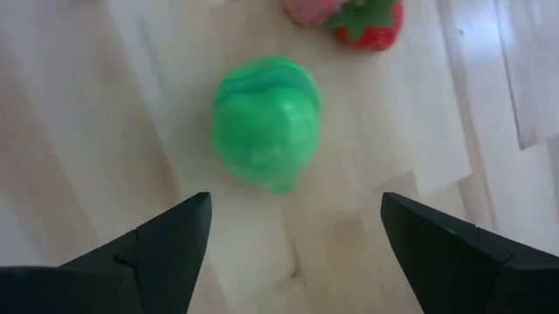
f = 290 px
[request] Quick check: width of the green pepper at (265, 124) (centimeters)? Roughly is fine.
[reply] Around 5 cm across.
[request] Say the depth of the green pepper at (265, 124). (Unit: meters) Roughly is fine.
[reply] It's about 0.11 m away.
